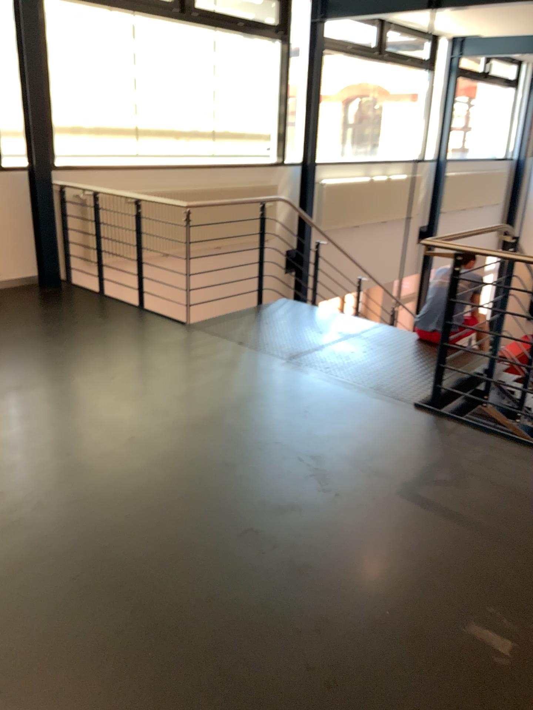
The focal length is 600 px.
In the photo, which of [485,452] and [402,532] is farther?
[485,452]

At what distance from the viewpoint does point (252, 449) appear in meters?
3.05

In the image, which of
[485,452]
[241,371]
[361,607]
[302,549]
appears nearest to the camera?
[361,607]

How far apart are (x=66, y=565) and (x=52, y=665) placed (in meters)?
0.44

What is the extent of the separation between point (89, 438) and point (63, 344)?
4.87ft

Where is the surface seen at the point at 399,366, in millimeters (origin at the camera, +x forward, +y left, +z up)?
(4234, -954, -134)

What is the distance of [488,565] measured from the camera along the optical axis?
89.4 inches

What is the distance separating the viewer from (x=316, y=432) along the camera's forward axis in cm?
325

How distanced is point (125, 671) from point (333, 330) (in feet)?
11.3

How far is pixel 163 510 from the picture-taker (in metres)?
2.53

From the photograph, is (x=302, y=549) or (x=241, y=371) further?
(x=241, y=371)

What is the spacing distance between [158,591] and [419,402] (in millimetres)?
2129

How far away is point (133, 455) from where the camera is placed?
116 inches

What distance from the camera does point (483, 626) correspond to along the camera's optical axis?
1.99 metres

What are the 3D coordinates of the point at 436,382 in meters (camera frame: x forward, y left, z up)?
(3.68, -1.05, -0.22)

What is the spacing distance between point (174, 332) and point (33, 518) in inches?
96.6

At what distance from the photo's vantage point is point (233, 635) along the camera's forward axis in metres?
1.92

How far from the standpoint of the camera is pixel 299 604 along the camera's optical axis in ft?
6.73

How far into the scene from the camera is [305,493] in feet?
8.82

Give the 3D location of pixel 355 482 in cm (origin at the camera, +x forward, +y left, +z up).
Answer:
(279, -42, -63)

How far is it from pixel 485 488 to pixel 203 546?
136 centimetres

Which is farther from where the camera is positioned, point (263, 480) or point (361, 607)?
point (263, 480)

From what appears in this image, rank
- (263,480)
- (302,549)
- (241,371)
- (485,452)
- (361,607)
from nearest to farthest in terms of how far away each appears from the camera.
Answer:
(361,607) < (302,549) < (263,480) < (485,452) < (241,371)
